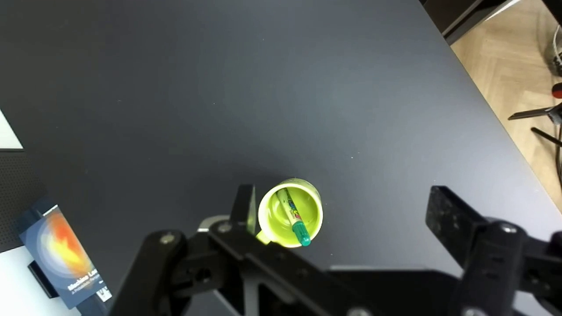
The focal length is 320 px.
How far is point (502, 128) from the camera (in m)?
0.487
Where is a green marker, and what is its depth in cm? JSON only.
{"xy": [293, 215], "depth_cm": 44.9}
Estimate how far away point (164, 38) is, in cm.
54.1
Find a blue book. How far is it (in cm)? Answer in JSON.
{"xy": [64, 259], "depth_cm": 82.3}
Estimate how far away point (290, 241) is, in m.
0.447
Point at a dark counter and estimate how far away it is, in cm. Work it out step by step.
Position in the image: (360, 101)
Edge pixels: (23, 145), (514, 145)
Span in the image = 514 - 23 = 491 px
Physical span ≈ 81.9 cm
Depth = focal length · physical span / span in the image = 320 · 81.9 / 491 = 53.4 cm
